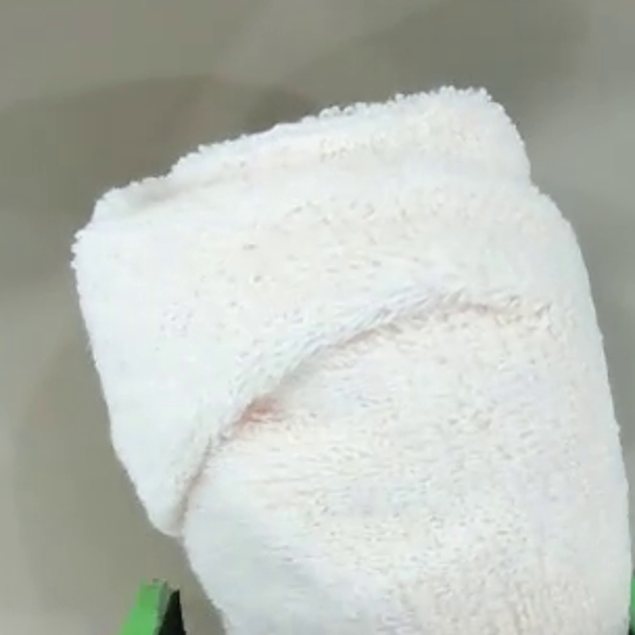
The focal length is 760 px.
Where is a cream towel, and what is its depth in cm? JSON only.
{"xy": [341, 310], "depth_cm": 9.5}
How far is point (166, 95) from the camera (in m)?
0.146
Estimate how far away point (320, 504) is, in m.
0.099
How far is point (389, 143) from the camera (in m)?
0.102
